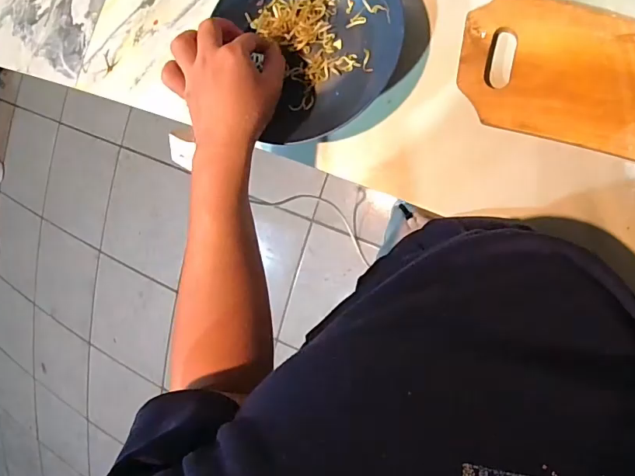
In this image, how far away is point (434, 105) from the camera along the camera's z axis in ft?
1.414

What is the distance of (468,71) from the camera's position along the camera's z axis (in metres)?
0.400

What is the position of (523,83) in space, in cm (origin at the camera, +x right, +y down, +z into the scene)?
(17.8, -14.3, 38.6)

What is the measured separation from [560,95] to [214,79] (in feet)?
0.985

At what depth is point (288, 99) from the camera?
0.456 meters

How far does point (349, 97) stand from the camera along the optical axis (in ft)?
1.420

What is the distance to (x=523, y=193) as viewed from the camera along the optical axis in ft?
1.362

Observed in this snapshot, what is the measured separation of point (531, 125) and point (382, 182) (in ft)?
0.492

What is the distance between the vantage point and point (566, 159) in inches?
15.62

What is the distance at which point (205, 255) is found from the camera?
1.271 ft

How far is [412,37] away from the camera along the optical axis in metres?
0.427

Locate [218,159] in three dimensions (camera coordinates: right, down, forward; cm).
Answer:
(-8.2, -6.3, 38.1)

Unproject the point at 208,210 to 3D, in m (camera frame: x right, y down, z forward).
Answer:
(-0.090, -0.023, 0.386)

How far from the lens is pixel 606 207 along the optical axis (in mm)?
388

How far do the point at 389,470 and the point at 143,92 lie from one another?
51.0 centimetres
